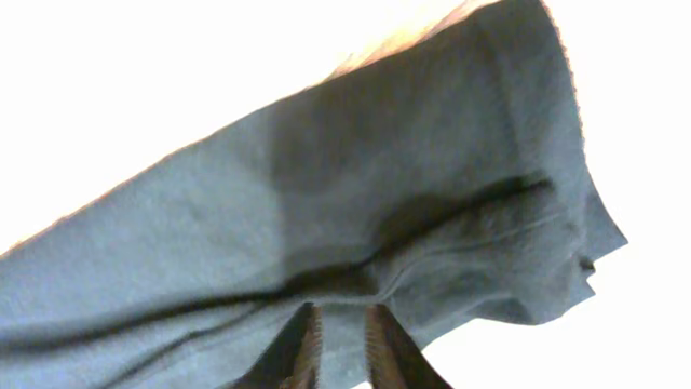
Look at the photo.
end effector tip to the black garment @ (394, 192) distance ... 0.07 metres
